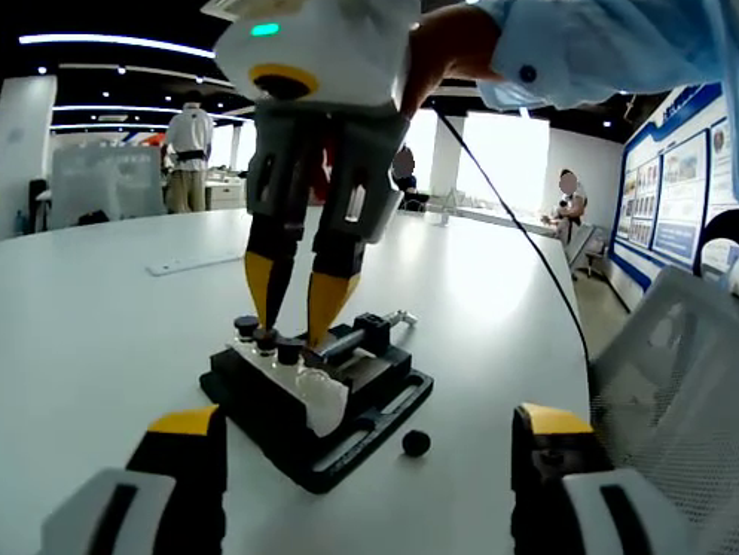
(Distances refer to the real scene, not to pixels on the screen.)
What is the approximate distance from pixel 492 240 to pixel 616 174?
4.454m

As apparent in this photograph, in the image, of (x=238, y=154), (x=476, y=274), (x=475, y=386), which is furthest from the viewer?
(x=238, y=154)

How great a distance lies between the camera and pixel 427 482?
0.162 metres

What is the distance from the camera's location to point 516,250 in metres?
1.000

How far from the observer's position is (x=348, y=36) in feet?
0.262

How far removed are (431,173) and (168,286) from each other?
18.306 ft

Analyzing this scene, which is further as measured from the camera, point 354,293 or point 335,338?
point 354,293

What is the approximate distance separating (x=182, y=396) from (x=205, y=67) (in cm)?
567.2

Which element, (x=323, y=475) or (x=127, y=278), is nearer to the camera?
(x=323, y=475)

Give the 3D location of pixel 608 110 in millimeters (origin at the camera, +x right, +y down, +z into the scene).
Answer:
(3836, -2656, 3385)

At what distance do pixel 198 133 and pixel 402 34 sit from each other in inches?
121.53

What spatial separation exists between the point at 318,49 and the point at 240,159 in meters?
6.681

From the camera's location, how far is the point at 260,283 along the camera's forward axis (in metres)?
0.174

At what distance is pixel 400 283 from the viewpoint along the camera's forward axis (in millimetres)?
536

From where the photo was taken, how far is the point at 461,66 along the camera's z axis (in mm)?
154

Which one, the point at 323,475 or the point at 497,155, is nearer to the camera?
the point at 323,475

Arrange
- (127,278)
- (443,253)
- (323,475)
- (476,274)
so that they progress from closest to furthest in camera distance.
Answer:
(323,475)
(127,278)
(476,274)
(443,253)

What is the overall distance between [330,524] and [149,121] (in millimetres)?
7743

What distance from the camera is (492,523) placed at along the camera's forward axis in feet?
0.425

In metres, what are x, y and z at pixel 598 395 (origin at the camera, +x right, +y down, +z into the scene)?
(0.245, 0.129, 0.253)

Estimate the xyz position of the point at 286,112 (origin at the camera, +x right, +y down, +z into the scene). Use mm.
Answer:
(-44, -85, 142)

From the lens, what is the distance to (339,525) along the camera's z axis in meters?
0.128

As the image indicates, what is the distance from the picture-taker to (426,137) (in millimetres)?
5411
